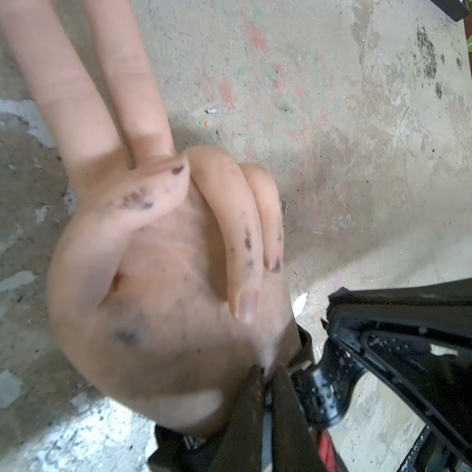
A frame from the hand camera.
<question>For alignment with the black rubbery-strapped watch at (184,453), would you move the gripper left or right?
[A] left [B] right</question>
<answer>A</answer>
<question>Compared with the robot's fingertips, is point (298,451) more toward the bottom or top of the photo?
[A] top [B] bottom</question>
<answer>B</answer>
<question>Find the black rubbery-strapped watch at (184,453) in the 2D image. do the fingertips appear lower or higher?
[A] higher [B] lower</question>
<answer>A</answer>
